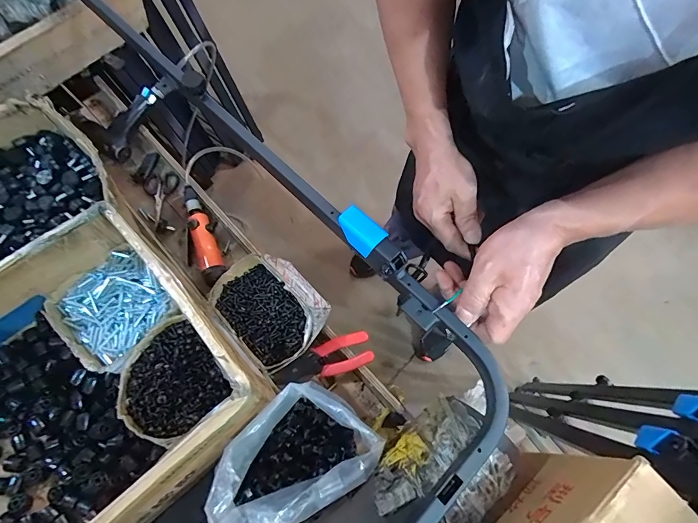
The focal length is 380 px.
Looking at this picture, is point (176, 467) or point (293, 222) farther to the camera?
point (293, 222)

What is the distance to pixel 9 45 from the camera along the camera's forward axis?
2.191 ft

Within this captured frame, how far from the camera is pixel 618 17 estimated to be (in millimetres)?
256

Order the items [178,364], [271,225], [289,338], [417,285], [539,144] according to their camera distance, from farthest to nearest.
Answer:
[271,225] > [289,338] > [178,364] > [417,285] > [539,144]

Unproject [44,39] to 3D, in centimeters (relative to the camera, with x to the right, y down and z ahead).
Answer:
(-56.9, -41.5, 71.1)

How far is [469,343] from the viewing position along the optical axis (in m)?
0.392

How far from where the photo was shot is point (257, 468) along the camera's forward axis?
467 millimetres

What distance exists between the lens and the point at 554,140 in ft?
1.144

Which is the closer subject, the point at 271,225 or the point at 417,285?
the point at 417,285

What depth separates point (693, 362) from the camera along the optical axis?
4.383 feet

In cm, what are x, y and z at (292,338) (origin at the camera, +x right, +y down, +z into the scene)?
(-8.6, 11.8, 58.1)

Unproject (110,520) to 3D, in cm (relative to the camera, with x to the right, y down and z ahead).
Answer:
(-22.6, 24.6, 36.1)

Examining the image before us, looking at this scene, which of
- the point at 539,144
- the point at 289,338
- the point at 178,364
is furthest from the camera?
the point at 289,338

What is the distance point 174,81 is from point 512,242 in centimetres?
51.3

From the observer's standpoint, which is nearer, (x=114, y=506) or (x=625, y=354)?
(x=114, y=506)

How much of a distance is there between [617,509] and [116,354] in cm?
59.3

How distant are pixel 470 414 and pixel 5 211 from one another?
797 millimetres

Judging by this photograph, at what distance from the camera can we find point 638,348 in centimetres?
135.4

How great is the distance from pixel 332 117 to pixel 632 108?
5.420 feet

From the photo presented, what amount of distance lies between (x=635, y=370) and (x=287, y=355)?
4.426 ft

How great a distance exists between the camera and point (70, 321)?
55.7 cm

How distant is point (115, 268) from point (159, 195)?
10.32 inches

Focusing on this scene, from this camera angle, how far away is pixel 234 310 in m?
0.613
